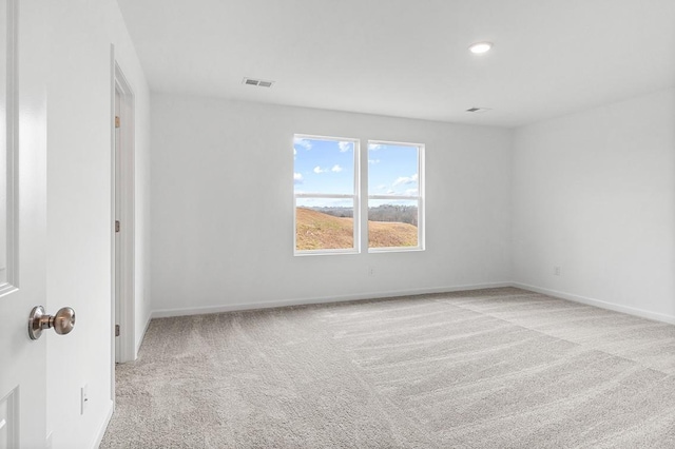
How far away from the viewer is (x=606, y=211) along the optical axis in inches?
192

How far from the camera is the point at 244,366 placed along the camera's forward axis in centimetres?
301

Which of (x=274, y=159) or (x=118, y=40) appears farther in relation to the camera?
(x=274, y=159)

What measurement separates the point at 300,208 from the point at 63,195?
359 cm

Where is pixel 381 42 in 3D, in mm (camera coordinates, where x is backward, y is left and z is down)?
(-3074, -342, -1421)

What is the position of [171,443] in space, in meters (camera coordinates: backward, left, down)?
(-1.99, 0.84, 1.11)

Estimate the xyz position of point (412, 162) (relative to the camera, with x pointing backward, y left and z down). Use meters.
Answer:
(-5.73, -1.10, -0.90)

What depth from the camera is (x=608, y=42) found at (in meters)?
3.05

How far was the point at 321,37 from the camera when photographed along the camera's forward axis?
2988 millimetres

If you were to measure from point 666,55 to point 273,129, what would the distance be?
152 inches

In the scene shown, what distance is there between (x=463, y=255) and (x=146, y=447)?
4.94 m

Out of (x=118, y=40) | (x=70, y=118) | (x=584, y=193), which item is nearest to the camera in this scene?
(x=70, y=118)

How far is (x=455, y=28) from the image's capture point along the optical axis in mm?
2855

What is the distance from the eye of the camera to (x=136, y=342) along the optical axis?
10.4 feet

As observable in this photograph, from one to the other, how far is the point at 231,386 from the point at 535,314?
357 centimetres

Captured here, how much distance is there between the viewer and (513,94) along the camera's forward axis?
4410 millimetres

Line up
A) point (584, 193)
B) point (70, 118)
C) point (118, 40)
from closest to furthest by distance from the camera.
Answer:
point (70, 118), point (118, 40), point (584, 193)

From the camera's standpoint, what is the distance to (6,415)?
2.27ft

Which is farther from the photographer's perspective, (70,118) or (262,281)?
(262,281)

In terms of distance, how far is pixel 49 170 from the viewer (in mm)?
1354

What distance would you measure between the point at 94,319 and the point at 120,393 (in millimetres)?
833

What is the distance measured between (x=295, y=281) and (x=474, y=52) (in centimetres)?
320
